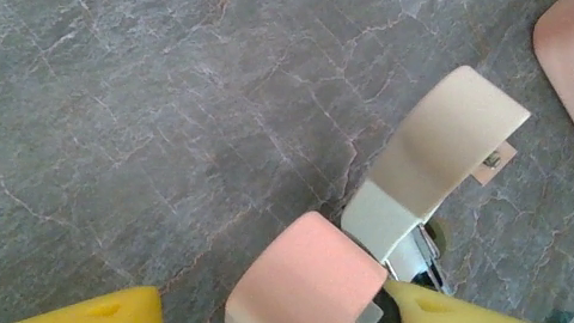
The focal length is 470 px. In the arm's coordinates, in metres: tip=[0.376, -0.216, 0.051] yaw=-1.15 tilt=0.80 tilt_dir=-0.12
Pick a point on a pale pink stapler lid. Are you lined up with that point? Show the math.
Pale pink stapler lid: at (307, 287)
Where the gripper would land if lowered straight down: (204, 288)
Error right in the image ≈ -0.008 m (measured in the arm's xy plane; from this camera angle, the point appears right of the landing spot)
Error up in the image ≈ 0.007 m
Image right, in the arm's axes = (cos(yaw), sin(yaw)) = (cos(-1.15), sin(-1.15)) = (0.408, -0.913)
Image up, in the arm's axes = (-sin(yaw), cos(yaw)) = (0.913, 0.408)
Move = error right × image right + error up × image up = -0.008 × (0.408, -0.913) + 0.007 × (0.913, 0.408) = (0.003, 0.010) m
Goal = tip + move = (0.376, -0.216) + (0.003, 0.010) = (0.379, -0.206) m
Distance to move = √(0.003² + 0.010²) = 0.010 m
Lined up (within 0.02 m)? 0.010 < 0.02, so yes
